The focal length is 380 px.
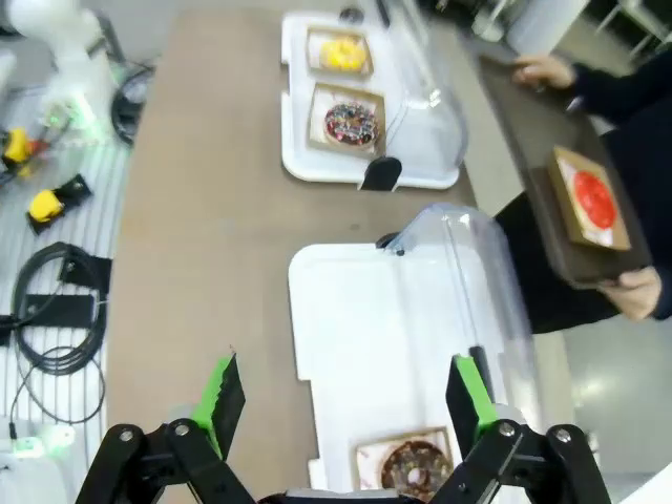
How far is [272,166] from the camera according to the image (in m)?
0.584

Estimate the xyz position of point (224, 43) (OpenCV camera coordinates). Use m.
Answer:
(-0.232, -0.450, 0.671)

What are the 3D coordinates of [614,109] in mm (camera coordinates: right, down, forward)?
(538, -293, 549)

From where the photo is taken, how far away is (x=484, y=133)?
6.532ft

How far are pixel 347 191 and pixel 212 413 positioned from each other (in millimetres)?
521

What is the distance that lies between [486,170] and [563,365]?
1.085 m

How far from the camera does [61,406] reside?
0.489 metres

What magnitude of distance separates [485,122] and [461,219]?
77.69 inches

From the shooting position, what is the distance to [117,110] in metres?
0.689

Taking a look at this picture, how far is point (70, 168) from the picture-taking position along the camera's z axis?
65.4 centimetres

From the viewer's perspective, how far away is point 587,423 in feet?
4.955

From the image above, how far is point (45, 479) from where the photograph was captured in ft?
1.249

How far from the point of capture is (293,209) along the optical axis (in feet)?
1.849

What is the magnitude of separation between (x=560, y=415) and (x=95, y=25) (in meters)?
2.134

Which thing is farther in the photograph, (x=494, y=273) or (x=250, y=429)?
(x=250, y=429)

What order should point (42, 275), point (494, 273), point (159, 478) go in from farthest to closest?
point (42, 275)
point (494, 273)
point (159, 478)

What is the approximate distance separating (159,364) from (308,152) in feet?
1.273

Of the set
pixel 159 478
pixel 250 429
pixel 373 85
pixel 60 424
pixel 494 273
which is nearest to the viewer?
pixel 159 478

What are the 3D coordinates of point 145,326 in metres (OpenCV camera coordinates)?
(-0.252, 0.085, 0.453)

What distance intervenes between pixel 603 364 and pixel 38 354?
235.0 cm

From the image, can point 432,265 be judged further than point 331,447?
Yes

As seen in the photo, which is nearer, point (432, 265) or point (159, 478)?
point (159, 478)

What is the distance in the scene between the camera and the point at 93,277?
578 mm
